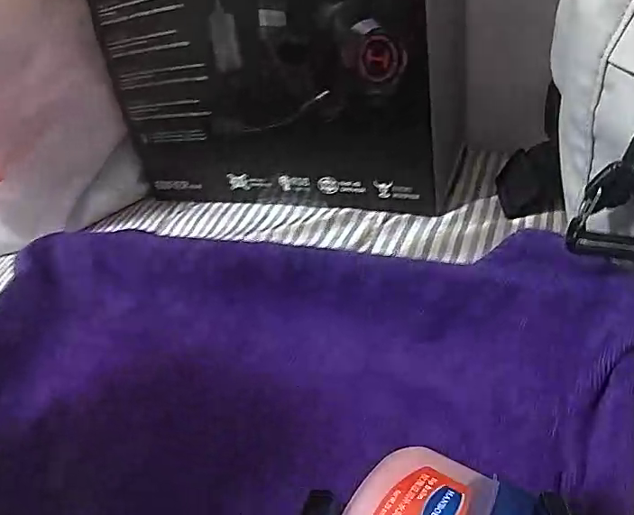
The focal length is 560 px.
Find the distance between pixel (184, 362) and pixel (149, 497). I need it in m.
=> 0.072 metres
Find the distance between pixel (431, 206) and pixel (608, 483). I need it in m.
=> 0.201 metres
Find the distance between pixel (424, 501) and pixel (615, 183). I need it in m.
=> 0.127 metres
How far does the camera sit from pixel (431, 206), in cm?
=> 31.6 centimetres
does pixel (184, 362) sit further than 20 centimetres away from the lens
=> yes
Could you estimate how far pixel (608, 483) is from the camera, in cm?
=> 14.2 centimetres
